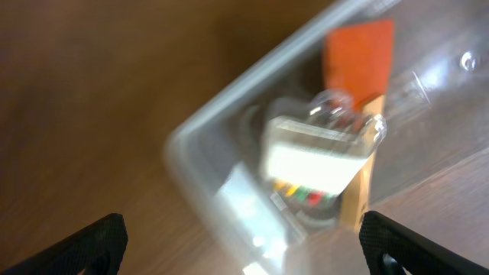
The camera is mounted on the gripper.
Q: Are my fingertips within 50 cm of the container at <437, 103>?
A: yes
